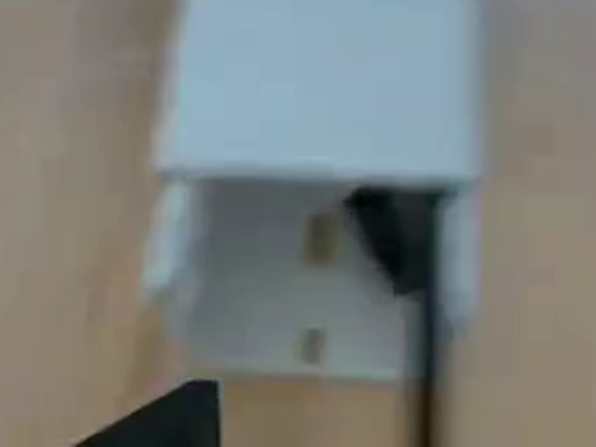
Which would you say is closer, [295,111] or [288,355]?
[295,111]

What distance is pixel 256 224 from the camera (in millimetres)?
168

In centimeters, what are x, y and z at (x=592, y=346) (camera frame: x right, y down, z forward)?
(6.2, 2.6, 15.3)

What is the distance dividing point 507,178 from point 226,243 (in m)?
0.07

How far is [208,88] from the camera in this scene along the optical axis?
0.13m

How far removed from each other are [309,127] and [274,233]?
4.5 cm

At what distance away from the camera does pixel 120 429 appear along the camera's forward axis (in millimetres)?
82

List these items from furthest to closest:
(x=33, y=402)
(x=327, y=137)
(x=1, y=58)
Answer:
(x=1, y=58) > (x=33, y=402) > (x=327, y=137)

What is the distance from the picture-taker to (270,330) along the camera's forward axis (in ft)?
0.52

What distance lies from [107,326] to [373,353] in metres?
0.06

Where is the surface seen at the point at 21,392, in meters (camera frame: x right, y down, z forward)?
(-0.057, 0.035, 0.154)

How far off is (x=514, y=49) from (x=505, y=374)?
8.3 cm

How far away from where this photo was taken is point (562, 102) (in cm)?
18.0

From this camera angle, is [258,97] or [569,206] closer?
[258,97]

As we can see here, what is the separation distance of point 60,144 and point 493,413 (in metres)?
0.12

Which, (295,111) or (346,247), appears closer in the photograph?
(295,111)

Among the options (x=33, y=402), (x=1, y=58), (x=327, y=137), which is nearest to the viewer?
(x=327, y=137)

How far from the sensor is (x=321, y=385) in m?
0.15

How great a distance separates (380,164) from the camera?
0.12 meters

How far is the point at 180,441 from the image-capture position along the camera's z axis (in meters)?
0.08

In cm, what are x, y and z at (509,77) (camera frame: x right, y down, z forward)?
(5.2, -3.6, 18.3)

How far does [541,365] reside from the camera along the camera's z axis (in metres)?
0.15

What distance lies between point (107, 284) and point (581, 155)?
0.11 metres
